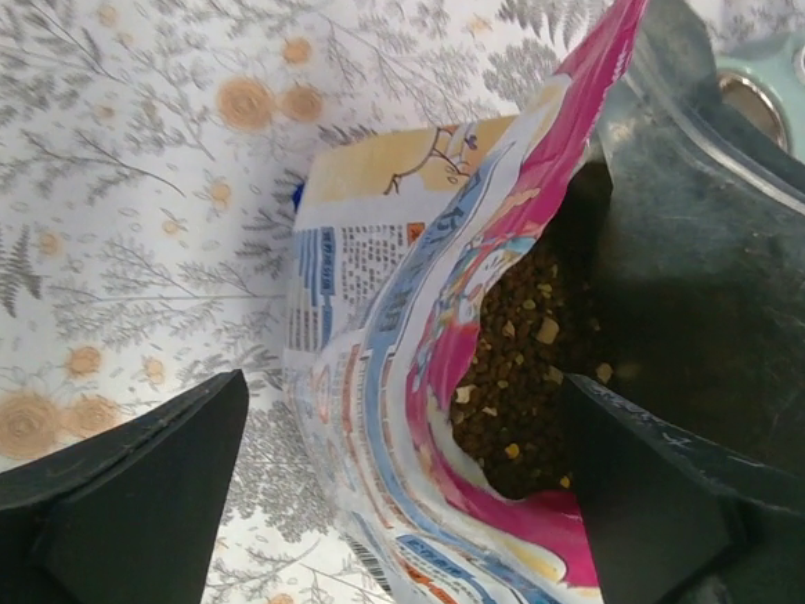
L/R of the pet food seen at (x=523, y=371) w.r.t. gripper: Right
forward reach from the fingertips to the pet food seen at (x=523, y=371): 4.2 inches
